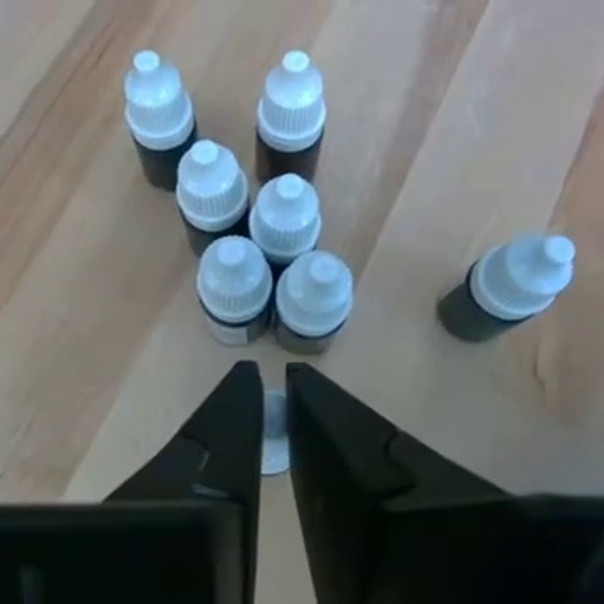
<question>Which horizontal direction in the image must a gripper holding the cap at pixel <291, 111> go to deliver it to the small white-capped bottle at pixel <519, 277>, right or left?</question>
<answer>right</answer>
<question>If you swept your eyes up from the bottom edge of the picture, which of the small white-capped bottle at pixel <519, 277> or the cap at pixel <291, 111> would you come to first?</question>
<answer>the small white-capped bottle</answer>
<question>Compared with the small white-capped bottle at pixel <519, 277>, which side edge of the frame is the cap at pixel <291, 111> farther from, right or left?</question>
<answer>right</answer>
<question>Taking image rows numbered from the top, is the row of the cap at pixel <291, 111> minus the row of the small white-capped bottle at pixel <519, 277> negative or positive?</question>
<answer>negative</answer>
